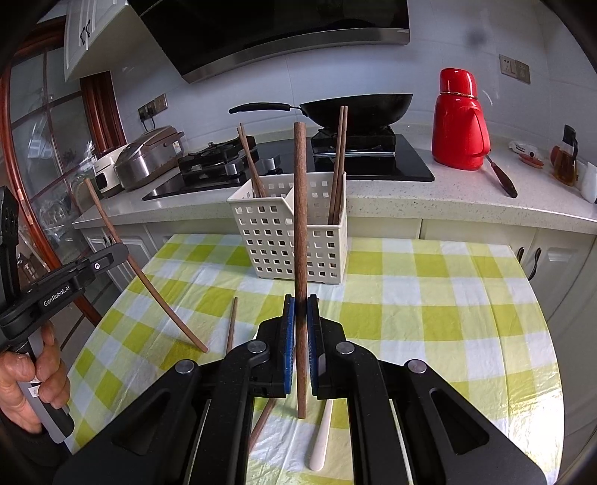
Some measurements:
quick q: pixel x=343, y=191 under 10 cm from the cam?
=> No.
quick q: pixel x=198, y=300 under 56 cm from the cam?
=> Yes.
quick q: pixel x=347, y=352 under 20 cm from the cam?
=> Yes.
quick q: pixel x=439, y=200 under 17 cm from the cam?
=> No.
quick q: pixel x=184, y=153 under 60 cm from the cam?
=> No.
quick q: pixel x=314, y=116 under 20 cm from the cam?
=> No.
